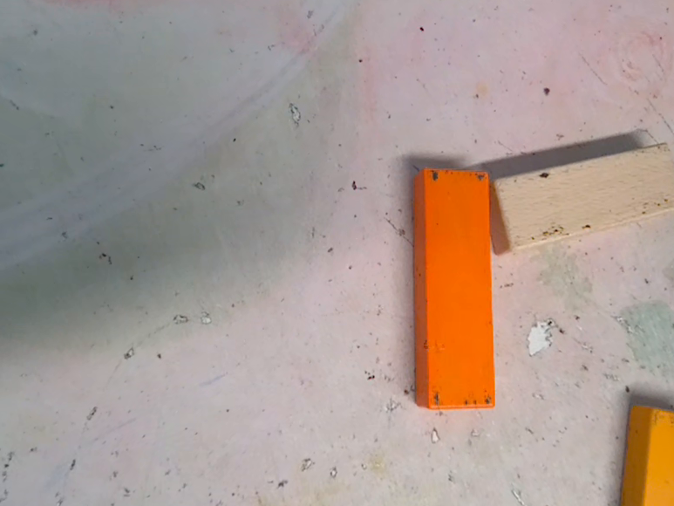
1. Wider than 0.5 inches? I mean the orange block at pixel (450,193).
yes
